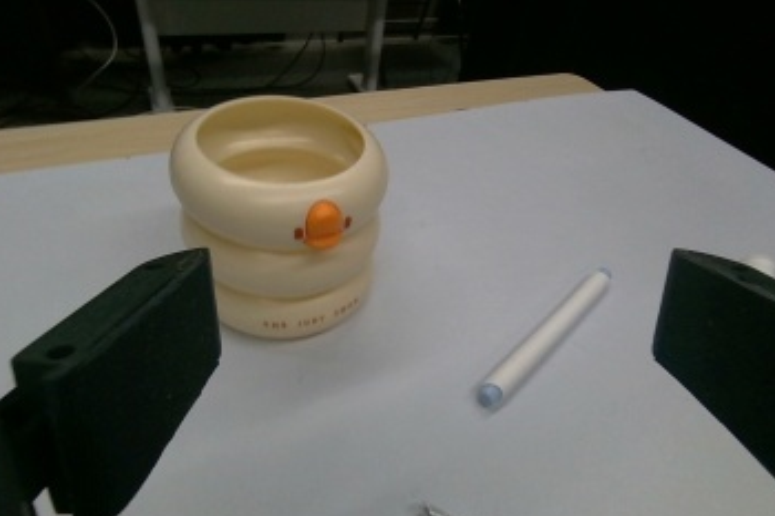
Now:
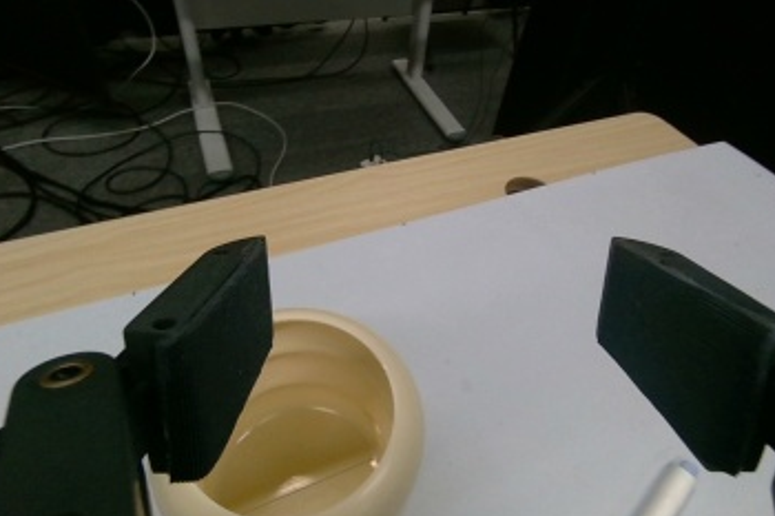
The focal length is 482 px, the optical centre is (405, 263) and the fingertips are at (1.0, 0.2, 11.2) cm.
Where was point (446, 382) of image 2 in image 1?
[403, 218]
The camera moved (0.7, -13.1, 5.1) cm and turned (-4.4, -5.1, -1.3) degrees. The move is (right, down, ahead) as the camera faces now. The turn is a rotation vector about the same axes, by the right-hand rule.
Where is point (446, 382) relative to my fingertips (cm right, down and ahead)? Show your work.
Same point in image 1: (403, 218)
Lens distortion: small
Without the rotation = (403, 218) rotated by (4.4, 5.1, 1.3) degrees = (448, 181)
Shift in y = 181 - 382 = -201 px
Pixels from centre = 181 - 263 = -82 px
Depth = (focal length * move down - pixels from centre * move ahead) / shift = (482 * (-13.1) - (-82) * 5.1) / (-201) = (-6314.2 - (-418.2)) / (-201) = -5896 / (-201) = 29.3 cm
Right of the camera = (x - centre x) * depth / focal length = (446 - 405) * 29.3 / 482 = 2.5 cm
Down from the camera = (y - centre y) * depth / focal length = (382 - 263) * 29.3 / 482 = 7.2 cm
From the fingertips = (right, down, depth) - fingertips = (2.5, 7.2, 29.3) - (1.0, 0.2, 11.2) = (1.5, 7.0, 18.1) cm
Would closing now pinch that exact spot? no
